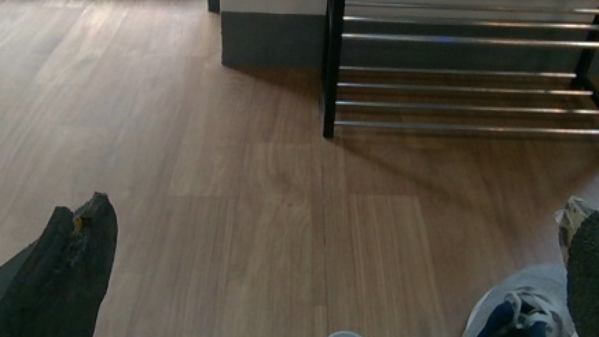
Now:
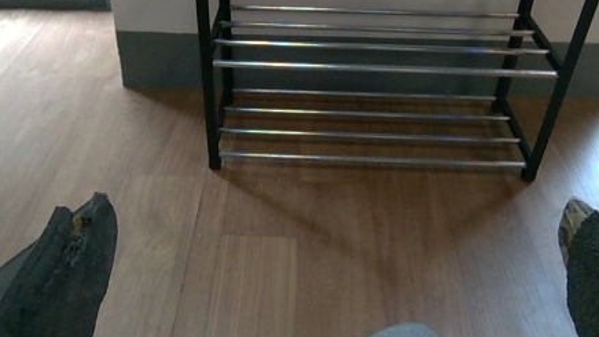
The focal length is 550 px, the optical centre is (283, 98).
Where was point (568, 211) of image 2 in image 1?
on the gripper
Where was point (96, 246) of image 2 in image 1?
on the gripper
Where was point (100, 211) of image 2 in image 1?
on the gripper
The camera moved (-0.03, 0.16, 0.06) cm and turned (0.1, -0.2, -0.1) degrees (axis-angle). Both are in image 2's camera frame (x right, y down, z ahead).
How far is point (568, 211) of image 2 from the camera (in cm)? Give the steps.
Match in image 1: it moves with the camera, so can't triangulate
Estimated depth ≈ 9.7 cm
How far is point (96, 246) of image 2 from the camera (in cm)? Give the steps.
Match in image 1: it moves with the camera, so can't triangulate
Estimated depth ≈ 8.9 cm
